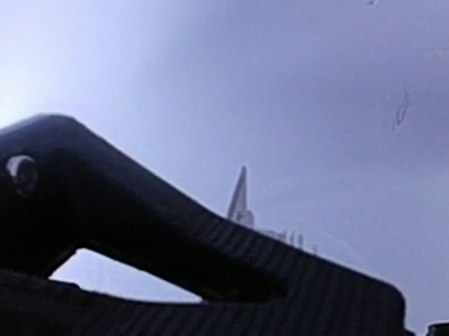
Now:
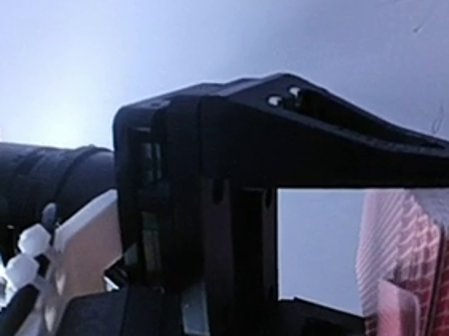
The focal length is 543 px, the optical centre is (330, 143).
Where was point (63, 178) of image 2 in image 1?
moved
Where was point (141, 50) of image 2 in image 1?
[56, 43]
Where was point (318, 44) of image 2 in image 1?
[255, 23]
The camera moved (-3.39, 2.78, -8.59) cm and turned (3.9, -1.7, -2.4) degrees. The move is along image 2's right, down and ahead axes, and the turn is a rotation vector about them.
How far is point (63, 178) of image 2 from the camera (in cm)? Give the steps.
Same point in image 1: it moved, so can't triangulate
Depth by eye ≈ 16.4 cm
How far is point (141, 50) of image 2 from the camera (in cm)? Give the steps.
Same point in image 1: (56, 43)
Lens distortion: too large to triangulate
Depth by eye ≈ 55.4 cm
